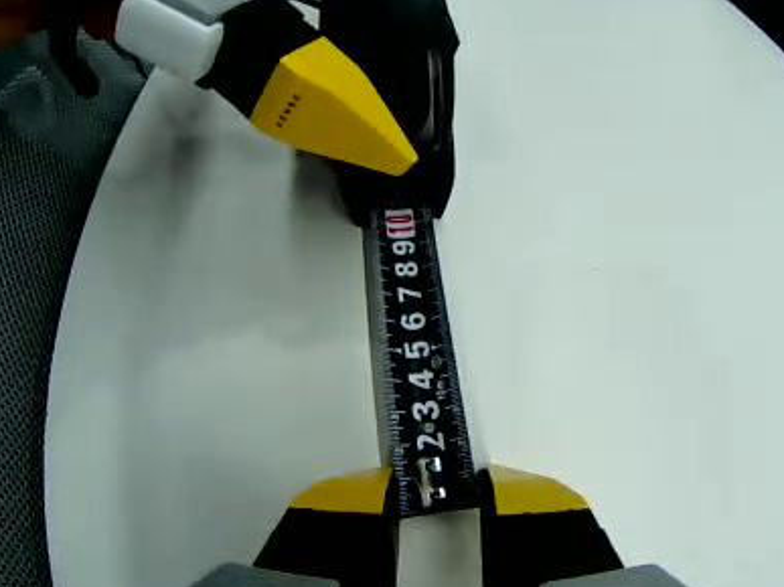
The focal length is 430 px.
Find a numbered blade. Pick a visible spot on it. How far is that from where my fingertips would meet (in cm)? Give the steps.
Where the fingertips would meet: pixel (438, 464), depth: about 12.5 cm
Numbered blade: pixel (416, 373), depth: about 12.5 cm
Ahead = object depth - fingertip depth = 12.5 - 12.5 = 0.0 cm
Right of the fingertips: about -0.7 cm
Down from the fingertips: about -3.1 cm
Straight-line distance = sqrt(ahead^2 + right^2 + down^2) = sqrt(0.0^2 + (-0.7)^2 + (-3.1)^2) = 3.2 cm
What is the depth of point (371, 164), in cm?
12.4
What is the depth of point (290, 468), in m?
0.124
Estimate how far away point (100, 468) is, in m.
0.118
